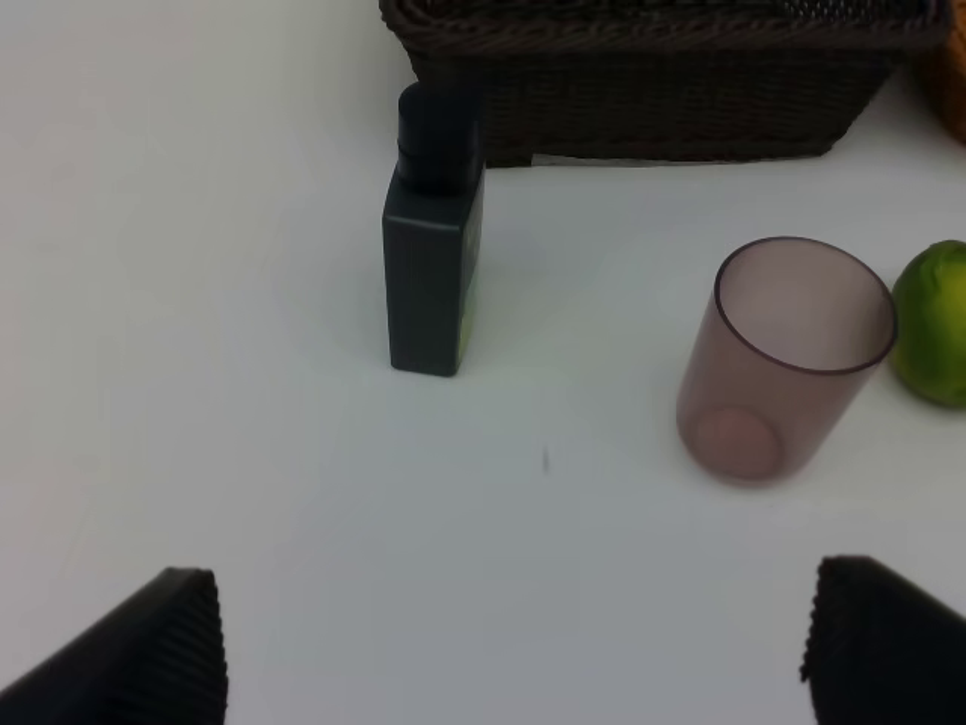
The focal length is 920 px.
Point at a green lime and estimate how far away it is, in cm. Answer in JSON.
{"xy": [935, 323], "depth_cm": 42.6}
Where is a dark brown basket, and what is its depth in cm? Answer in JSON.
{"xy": [648, 91], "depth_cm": 49.7}
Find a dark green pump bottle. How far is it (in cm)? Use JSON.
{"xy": [435, 251], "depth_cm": 37.5}
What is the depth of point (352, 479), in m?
0.411
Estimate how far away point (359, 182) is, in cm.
53.8
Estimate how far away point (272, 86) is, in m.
0.591
